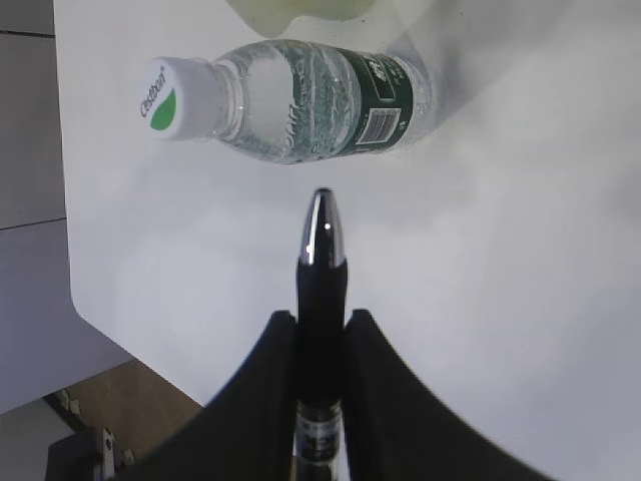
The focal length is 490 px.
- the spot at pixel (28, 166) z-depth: 113 cm.
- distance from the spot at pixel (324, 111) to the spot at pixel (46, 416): 352 cm.
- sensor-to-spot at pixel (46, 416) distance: 304 cm.
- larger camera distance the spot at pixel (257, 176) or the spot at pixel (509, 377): The spot at pixel (257, 176).
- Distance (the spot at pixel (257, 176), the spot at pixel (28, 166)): 95 cm.
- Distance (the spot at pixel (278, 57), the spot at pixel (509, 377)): 23 cm.
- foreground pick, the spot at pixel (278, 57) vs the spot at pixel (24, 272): The spot at pixel (278, 57).
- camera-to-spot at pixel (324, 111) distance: 22 cm.
